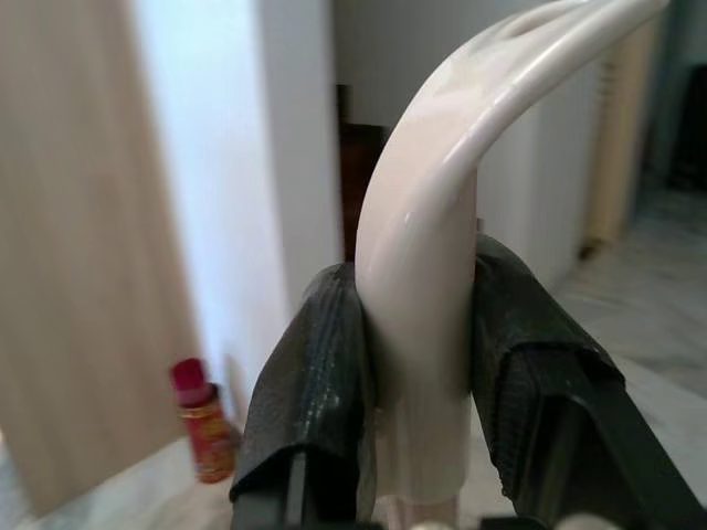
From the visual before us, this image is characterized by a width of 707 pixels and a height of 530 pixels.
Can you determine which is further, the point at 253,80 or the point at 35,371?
the point at 35,371

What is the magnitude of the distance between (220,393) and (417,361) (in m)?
1.04

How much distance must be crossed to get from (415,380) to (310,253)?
76.0 cm

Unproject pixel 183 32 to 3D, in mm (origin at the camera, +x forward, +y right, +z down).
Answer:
(801, -307, -407)

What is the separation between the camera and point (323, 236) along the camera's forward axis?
840 mm

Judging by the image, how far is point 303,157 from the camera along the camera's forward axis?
2.573 ft

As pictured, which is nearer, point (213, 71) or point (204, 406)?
point (213, 71)

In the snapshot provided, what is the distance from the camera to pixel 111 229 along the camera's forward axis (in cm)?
95.4

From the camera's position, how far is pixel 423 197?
6.1cm

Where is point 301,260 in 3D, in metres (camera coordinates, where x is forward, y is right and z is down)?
(0.819, -0.097, 0.004)

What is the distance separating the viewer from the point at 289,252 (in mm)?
803

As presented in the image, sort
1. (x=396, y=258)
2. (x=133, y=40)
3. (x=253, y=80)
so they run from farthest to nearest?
(x=133, y=40) > (x=253, y=80) > (x=396, y=258)

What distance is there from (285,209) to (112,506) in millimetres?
810

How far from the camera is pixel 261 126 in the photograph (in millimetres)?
752

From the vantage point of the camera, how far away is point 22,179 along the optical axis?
838 mm

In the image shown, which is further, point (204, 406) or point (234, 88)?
point (204, 406)

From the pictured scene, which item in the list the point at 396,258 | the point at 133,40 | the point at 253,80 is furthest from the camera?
the point at 133,40

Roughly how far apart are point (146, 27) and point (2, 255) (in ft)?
1.72

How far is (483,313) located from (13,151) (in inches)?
40.20

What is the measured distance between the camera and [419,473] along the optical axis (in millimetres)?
88

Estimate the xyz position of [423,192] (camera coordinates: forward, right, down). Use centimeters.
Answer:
(6.1, 1.0, -0.9)

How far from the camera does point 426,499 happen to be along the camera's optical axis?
9.4 centimetres

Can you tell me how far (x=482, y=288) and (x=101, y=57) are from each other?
1047 millimetres
